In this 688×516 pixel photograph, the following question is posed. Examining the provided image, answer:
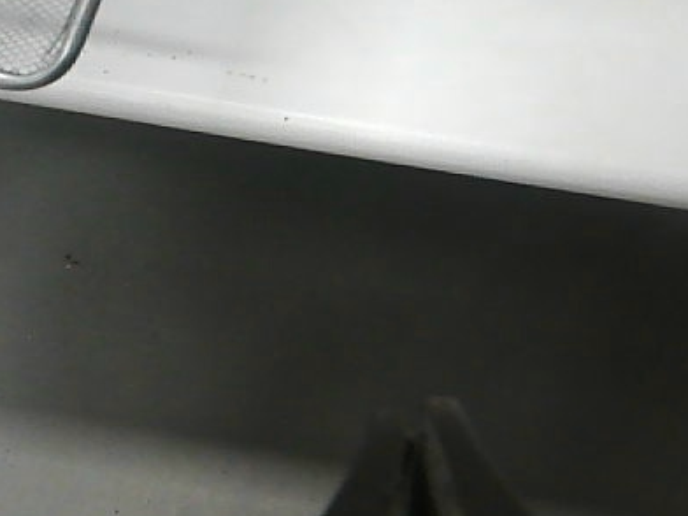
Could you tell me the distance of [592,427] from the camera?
3.399 feet

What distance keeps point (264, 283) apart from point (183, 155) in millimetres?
221

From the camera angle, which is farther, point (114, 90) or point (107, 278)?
point (107, 278)

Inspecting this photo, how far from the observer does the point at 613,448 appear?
1025mm

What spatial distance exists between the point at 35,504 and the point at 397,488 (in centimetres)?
108.3

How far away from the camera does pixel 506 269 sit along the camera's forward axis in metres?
1.115

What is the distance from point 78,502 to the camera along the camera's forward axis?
42.07 inches

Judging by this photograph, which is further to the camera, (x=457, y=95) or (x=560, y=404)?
(x=560, y=404)

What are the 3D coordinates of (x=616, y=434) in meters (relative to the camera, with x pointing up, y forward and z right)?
(-0.213, 1.030, 0.329)

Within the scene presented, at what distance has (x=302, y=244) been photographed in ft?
3.797

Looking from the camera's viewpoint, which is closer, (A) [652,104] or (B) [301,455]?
(A) [652,104]

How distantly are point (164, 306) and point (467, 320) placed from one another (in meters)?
0.395

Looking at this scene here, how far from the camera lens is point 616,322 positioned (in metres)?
1.075

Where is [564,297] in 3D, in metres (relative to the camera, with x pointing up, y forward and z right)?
(-0.051, 1.094, 0.283)

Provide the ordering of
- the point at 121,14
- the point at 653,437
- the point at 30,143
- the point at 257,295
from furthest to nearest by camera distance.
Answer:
the point at 30,143 > the point at 257,295 > the point at 653,437 > the point at 121,14

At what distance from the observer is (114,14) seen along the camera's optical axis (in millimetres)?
436

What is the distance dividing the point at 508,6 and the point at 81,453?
2.811 ft

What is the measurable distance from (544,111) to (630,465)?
73.3 cm

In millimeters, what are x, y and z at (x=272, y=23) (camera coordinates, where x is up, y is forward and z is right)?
(116, 429, -35)

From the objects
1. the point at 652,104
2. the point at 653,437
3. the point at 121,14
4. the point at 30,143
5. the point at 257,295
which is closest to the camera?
the point at 652,104

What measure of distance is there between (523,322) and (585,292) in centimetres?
8.9

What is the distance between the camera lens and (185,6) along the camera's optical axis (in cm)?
43.5

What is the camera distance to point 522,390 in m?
1.061
